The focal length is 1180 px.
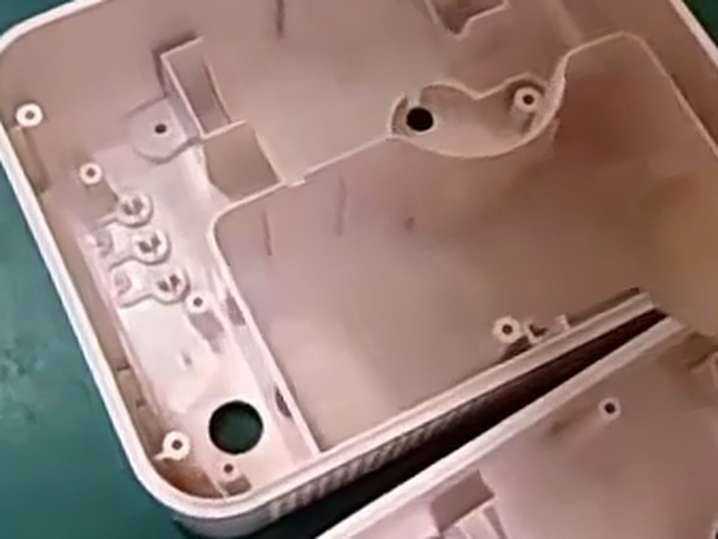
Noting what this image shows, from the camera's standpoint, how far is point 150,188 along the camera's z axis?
0.243 m

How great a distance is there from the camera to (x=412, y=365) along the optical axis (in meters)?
0.236

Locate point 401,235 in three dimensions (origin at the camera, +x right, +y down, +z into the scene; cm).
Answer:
(0.8, -0.7, 24.2)

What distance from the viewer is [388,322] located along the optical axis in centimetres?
23.9

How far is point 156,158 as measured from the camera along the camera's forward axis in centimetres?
24.6

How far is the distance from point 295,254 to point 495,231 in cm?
4.1

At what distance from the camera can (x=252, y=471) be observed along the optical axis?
0.228 meters

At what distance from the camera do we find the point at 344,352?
0.779ft

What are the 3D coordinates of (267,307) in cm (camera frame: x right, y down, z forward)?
(-1.9, 0.8, 24.0)

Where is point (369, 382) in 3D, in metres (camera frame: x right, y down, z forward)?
(0.002, 0.022, 0.235)

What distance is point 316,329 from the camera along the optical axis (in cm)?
23.9

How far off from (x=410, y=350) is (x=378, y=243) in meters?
0.022

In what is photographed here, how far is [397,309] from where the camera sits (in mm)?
239

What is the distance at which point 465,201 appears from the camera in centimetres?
24.2
